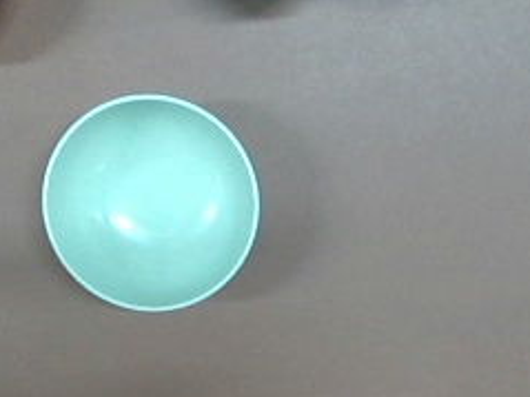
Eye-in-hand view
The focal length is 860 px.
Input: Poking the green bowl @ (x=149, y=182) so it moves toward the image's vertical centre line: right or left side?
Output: Left.
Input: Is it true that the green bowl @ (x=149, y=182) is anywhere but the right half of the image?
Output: Yes.
